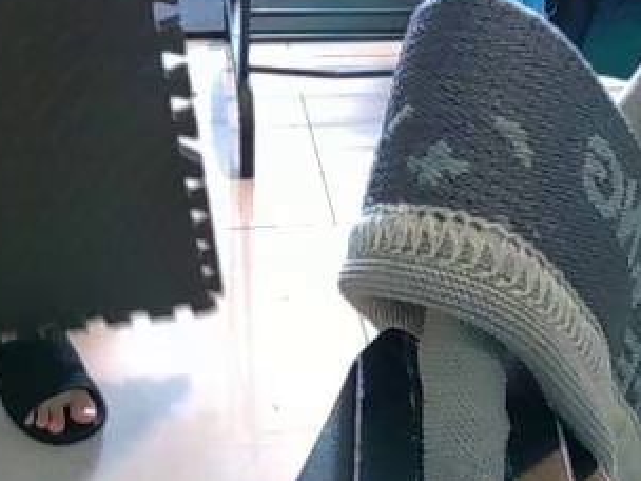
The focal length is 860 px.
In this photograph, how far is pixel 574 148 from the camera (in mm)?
93

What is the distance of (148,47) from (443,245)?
0.685 m

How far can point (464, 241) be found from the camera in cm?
8.4

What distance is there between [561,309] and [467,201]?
0.016 m

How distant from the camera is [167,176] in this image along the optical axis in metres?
0.835

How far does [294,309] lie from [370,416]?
114.8cm

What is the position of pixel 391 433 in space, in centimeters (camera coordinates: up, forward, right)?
(-1.7, 7.7, 0.6)

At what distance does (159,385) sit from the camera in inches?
43.59

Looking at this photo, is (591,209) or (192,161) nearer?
(591,209)

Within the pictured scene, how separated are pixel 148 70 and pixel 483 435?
709mm

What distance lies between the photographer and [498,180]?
0.089m

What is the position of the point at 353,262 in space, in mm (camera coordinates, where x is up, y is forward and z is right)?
(-2, 87, 3)

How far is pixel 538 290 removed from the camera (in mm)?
80

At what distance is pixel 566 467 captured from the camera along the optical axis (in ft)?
0.243

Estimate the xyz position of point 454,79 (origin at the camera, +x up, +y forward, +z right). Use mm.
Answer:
(16, 84, 13)

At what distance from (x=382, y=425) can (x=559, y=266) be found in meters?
0.027

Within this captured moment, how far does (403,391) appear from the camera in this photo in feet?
0.266

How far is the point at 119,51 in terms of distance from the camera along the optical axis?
0.729m
